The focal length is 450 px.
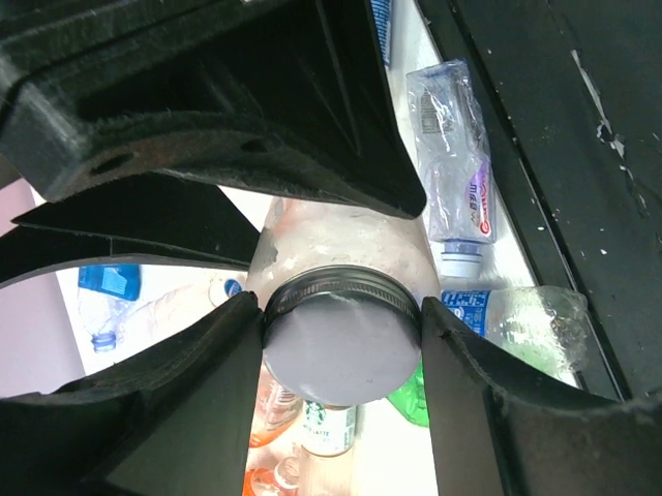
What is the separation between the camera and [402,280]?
141mm

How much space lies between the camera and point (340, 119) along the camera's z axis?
0.129 m

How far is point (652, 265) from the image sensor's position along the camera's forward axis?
1.020 ft

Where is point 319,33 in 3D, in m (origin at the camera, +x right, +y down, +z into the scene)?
(-0.003, -0.057, 0.119)

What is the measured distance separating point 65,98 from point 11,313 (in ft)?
2.594

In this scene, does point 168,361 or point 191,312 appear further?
point 191,312

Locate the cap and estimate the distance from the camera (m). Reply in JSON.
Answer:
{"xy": [338, 357], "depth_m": 0.140}

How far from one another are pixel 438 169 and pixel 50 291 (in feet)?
2.265

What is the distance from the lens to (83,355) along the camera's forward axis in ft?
2.429

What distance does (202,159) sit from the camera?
0.320 feet

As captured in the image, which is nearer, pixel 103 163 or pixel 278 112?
pixel 103 163

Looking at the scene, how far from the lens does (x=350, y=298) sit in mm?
130

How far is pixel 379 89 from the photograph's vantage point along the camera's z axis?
0.141 meters

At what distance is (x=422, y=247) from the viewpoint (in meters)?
0.153

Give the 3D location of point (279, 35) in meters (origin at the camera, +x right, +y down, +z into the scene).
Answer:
(-0.013, -0.055, 0.117)

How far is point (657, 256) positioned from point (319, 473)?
0.359m

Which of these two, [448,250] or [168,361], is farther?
[448,250]

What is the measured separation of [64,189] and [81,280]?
25.45 inches
